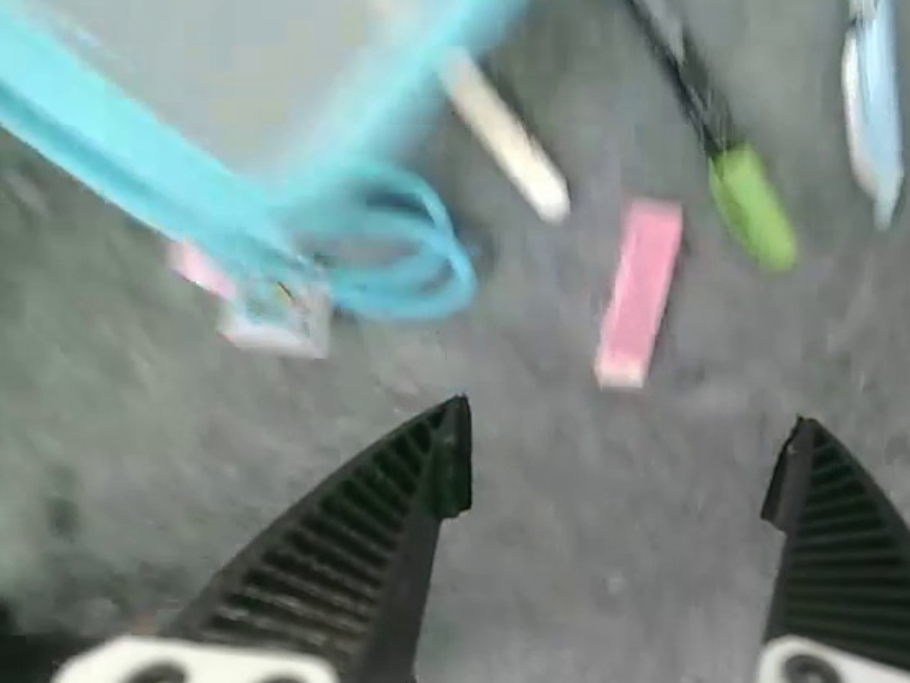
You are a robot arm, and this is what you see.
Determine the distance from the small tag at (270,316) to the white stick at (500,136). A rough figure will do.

Approx. 4 inches

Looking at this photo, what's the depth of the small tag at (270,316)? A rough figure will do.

Approx. 10 inches

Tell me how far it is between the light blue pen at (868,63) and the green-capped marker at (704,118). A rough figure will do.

Approx. 2 inches

